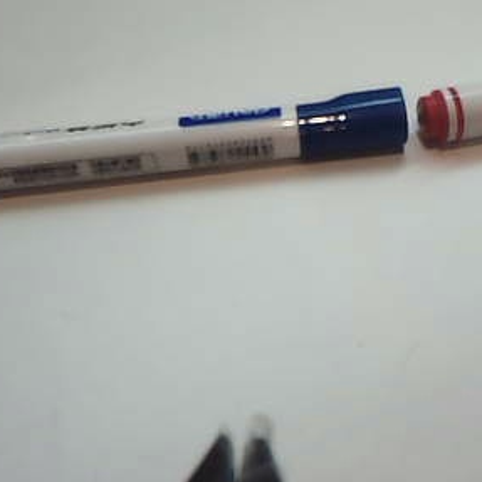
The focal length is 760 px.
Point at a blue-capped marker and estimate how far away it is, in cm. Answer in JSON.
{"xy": [353, 125], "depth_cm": 21.1}
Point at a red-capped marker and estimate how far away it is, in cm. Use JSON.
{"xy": [461, 113], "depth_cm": 21.1}
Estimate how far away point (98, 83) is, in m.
0.241
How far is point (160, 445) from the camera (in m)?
0.166
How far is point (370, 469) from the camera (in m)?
0.161
